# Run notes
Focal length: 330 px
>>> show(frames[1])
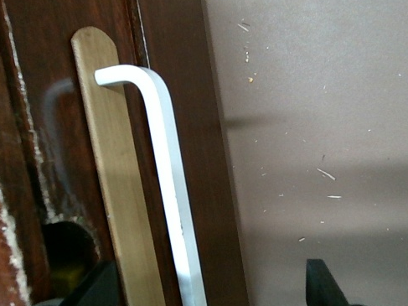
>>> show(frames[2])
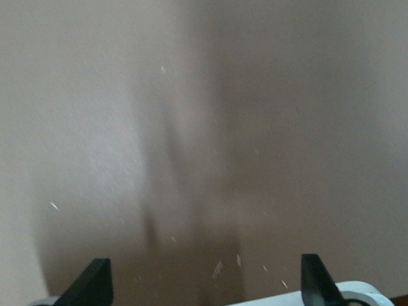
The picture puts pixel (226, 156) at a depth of 27.9 cm.
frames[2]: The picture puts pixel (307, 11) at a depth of 26.8 cm.
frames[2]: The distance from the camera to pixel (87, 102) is 26.7 cm.
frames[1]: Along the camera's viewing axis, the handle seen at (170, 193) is 15.3 cm out.
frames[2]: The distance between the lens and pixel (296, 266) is 29.6 cm.
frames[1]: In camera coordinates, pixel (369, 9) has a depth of 23.7 cm.
